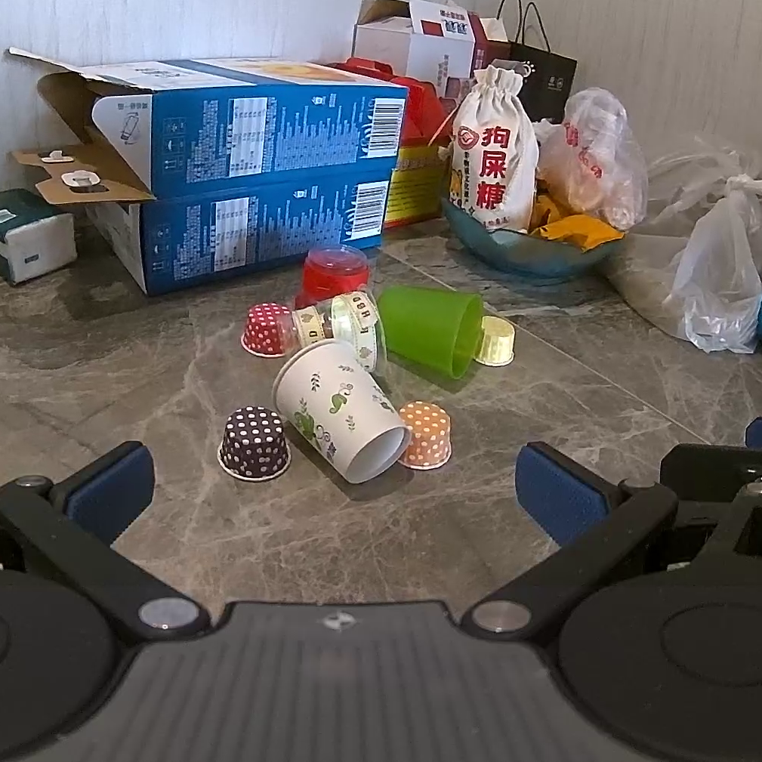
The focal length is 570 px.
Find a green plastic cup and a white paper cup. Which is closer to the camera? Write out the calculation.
Green plastic cup: pixel (432, 329), depth ≈ 45.4 cm
White paper cup: pixel (323, 394), depth ≈ 36.0 cm
Compare the depths: 36.0 < 45.4
Closer: white paper cup
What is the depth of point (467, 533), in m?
0.34
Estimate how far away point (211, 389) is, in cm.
43.6
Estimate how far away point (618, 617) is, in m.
0.06
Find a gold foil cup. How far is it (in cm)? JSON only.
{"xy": [495, 350], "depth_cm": 50.0}
